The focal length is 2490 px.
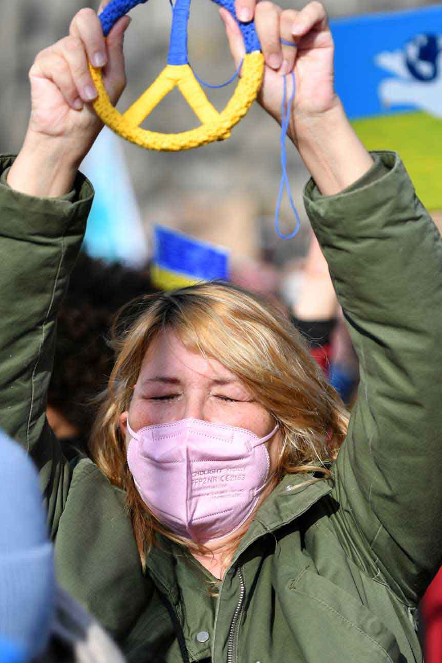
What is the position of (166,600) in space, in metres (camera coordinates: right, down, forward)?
(-0.09, 0.44, 4.06)

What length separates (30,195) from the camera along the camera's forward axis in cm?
379

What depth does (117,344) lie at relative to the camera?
484 centimetres

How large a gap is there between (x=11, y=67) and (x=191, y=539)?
22.4 meters

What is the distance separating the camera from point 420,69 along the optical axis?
718 cm

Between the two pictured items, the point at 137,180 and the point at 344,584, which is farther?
the point at 137,180

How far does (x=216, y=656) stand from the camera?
3.72 meters

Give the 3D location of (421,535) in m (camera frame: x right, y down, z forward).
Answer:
(0.31, 0.32, 3.85)

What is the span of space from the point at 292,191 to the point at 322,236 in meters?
17.1

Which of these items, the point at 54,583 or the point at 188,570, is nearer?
the point at 54,583

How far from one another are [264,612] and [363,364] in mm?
418

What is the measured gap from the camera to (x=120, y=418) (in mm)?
4619

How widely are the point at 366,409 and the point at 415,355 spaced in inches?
9.4

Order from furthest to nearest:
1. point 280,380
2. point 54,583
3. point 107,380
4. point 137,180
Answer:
1. point 137,180
2. point 107,380
3. point 280,380
4. point 54,583

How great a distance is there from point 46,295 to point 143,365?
2.02 feet

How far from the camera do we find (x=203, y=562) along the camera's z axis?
430cm

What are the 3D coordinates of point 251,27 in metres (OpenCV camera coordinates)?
(0.05, -0.48, 3.92)

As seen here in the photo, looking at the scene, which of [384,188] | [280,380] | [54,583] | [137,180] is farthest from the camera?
[137,180]

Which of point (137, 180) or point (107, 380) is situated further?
point (137, 180)

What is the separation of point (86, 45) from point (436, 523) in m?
0.92

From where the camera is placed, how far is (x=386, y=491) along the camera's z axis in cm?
384

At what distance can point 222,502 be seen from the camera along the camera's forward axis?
4.23 metres

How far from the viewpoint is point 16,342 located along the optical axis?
393cm
